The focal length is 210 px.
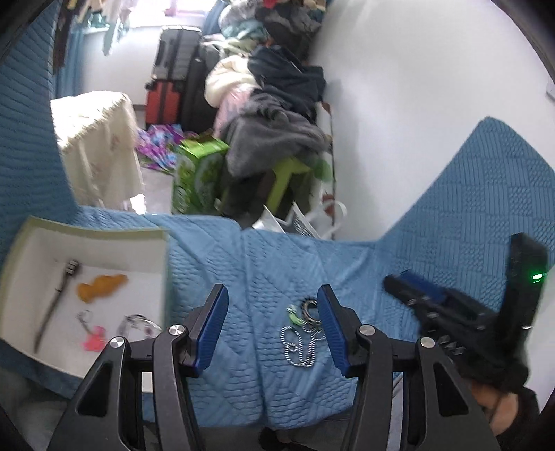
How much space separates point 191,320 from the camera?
8.7 cm

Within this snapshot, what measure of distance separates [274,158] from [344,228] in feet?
1.262

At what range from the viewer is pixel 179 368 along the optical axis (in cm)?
5.9

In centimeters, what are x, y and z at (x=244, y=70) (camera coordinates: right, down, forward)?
(-14.1, -81.0, 83.4)

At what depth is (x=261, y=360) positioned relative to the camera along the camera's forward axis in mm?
260

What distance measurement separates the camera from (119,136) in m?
0.514

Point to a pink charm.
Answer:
(93, 341)

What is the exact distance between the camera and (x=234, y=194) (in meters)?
0.893

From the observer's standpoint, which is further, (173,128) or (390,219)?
(173,128)

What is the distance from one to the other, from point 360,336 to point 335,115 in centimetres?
102.8

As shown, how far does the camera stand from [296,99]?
0.709 metres

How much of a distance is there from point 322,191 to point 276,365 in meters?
0.702

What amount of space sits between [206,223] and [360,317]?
1.168 ft

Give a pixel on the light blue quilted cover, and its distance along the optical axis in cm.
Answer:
(263, 264), 37.7 cm

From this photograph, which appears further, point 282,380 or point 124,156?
point 124,156

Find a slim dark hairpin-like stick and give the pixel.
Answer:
[56,305]

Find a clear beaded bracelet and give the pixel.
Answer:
[138, 322]

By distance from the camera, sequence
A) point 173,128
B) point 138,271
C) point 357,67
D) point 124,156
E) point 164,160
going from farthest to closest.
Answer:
point 173,128 > point 164,160 > point 357,67 > point 124,156 > point 138,271

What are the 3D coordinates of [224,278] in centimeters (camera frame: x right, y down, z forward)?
(-7.7, 7.4, 33.3)

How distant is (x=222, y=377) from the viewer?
0.746 ft

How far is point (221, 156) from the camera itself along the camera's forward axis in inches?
31.28
